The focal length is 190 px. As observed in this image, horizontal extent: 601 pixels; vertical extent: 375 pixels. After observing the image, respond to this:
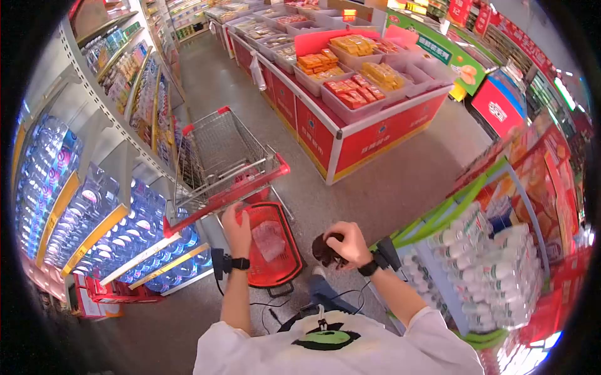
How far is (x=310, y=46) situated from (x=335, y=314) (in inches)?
52.09

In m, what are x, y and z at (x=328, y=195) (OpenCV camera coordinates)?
(0.180, 0.082, 1.521)

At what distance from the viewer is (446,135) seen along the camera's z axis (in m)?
1.575

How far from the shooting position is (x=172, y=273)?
2.925 feet

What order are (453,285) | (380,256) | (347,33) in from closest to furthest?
(380,256) < (453,285) < (347,33)

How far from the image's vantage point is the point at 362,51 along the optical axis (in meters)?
1.019

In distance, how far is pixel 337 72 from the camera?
105.4 cm

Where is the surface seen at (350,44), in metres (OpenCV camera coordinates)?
(0.283, -0.894, 0.955)

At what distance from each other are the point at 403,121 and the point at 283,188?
1229mm

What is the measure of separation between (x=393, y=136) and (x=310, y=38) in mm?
1029

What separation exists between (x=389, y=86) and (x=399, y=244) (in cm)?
90.8

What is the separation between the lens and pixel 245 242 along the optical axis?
398 millimetres

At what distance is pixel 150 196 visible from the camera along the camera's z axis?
627 millimetres

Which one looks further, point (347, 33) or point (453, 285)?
point (347, 33)

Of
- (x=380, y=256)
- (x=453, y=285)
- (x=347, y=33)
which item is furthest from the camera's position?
(x=347, y=33)

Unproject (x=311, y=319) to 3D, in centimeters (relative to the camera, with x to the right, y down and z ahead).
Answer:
(1.4, 34.9, 41.2)

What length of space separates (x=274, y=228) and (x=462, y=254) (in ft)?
3.959

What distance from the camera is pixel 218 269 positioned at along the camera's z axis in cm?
34.4

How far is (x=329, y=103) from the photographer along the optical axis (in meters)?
0.998

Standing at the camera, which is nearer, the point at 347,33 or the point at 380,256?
the point at 380,256

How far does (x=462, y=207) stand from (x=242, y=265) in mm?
593

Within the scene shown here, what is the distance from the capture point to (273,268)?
1184mm
